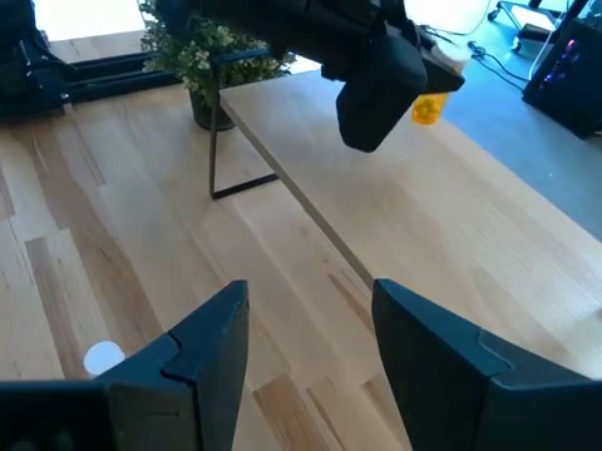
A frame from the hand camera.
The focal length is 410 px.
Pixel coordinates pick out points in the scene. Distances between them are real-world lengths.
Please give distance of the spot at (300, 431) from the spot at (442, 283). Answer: Estimated: 177 millimeters.
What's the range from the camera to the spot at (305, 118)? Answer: I'd estimate 378 millimeters.
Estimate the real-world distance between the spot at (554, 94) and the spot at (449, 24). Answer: Around 1044 millimeters.
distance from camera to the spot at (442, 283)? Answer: It's 281 millimeters away.
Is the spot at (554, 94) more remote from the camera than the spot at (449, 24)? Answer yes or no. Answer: No.
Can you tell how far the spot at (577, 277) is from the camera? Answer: Its depth is about 313 millimeters.
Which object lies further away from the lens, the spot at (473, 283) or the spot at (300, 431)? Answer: The more distant is the spot at (300, 431).
